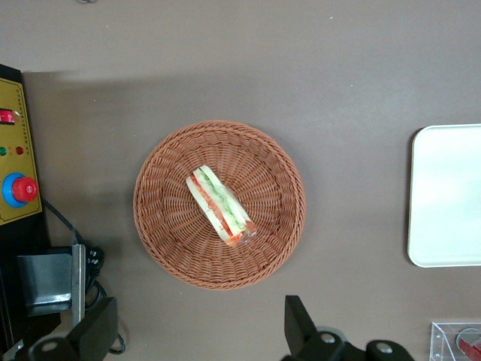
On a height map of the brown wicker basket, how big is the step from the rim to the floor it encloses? 4.3 centimeters.
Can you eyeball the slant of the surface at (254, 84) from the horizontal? 0°.
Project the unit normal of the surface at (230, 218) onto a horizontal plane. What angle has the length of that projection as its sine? 35°.
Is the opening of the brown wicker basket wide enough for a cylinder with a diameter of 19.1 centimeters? Yep.
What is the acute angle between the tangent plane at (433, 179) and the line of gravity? 90°.
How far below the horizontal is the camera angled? 83°.
